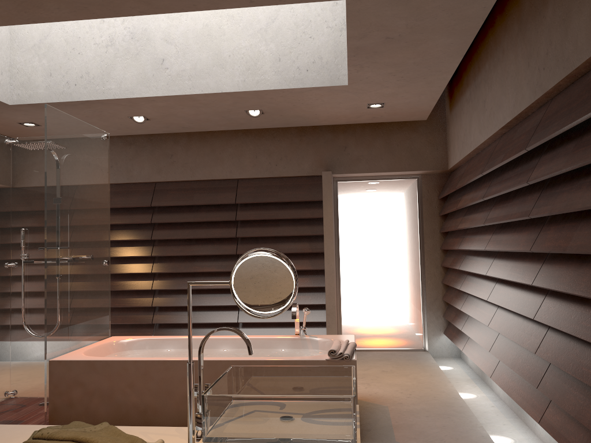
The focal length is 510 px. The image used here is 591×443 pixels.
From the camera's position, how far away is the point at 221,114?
4945 mm

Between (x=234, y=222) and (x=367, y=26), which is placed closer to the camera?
(x=367, y=26)

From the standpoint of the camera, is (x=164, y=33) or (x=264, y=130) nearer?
(x=164, y=33)

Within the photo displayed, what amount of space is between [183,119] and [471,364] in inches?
150

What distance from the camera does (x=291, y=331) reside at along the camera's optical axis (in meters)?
5.62

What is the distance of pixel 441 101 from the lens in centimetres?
560

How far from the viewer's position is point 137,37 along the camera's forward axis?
4359mm

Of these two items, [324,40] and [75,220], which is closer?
[75,220]

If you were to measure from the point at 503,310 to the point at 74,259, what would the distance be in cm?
311

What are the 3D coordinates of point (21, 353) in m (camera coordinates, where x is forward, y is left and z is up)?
(4.31, 2.30, -1.11)

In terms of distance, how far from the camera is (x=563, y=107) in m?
2.56

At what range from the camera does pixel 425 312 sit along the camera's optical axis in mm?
5760

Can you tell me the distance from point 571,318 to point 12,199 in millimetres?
4258

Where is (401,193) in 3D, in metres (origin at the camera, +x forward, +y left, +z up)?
(5.89, -1.22, 0.32)

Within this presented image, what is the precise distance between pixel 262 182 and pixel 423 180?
6.02 feet

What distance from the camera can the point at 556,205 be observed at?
8.27 ft

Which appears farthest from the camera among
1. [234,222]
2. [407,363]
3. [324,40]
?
[234,222]

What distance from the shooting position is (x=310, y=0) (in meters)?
2.70

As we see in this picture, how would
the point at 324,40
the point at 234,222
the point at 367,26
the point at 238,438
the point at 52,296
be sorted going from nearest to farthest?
the point at 238,438
the point at 367,26
the point at 52,296
the point at 324,40
the point at 234,222

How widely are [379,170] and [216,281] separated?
4.48 metres

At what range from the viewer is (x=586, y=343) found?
2367mm

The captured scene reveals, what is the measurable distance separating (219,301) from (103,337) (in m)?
1.73

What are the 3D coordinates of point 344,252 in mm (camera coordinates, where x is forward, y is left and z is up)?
(5923, -564, -357)
